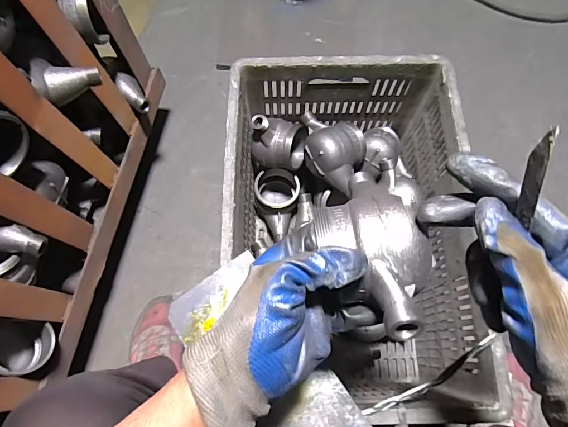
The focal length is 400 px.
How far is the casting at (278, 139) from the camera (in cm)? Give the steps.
Endpoints: (251, 135), (307, 135)
Physical size ≈ 9.3 cm
Size in the image = 307 − 251 = 56 px
Distance from the camera = focal length × physical size / size in the image = 400 × 9.3 / 56 = 66.4 cm
